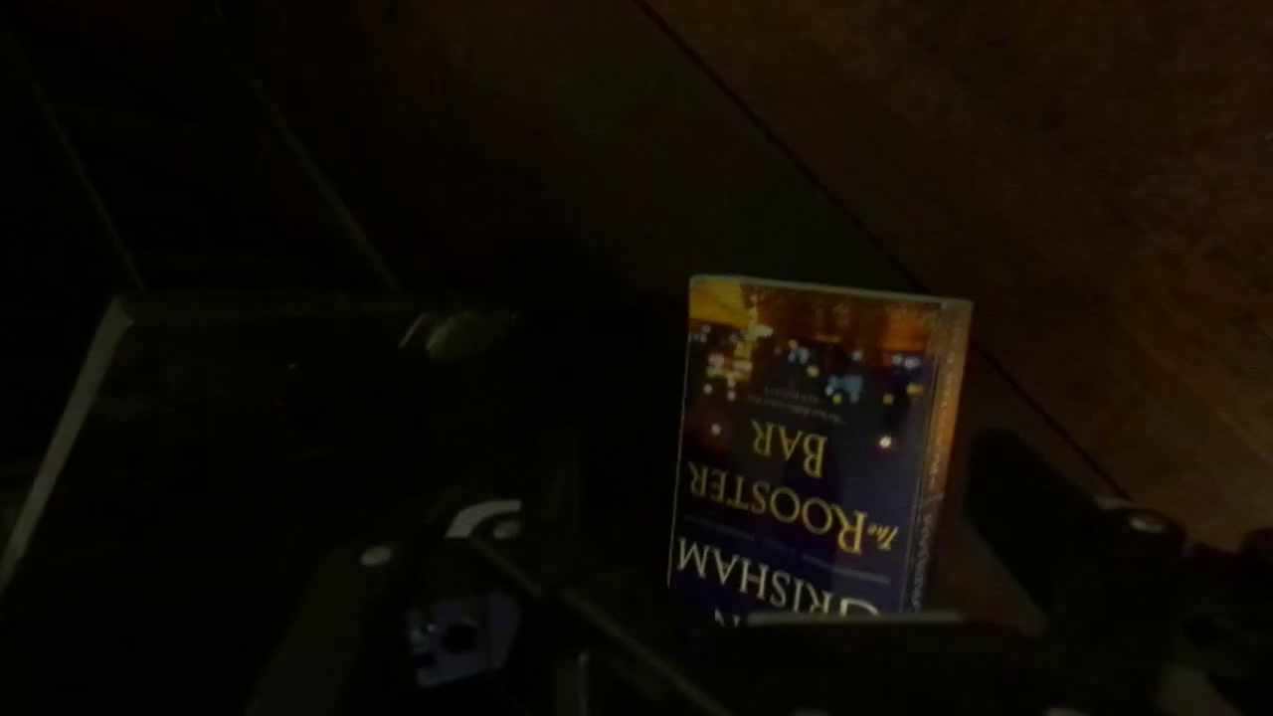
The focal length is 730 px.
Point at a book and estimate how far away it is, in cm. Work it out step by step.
Position in the image: (823, 364)
Endpoints: (681, 445), (946, 473)
Size in the image = √((946 - 681)² + (473 - 445)²) = 266 px
Real size ≈ 10.9 cm
Depth = focal length · real size / size in the image = 730 · 10.9 / 266 = 29.9 cm
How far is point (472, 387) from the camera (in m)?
0.307
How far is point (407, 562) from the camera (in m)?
0.105
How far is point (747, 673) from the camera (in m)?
0.076
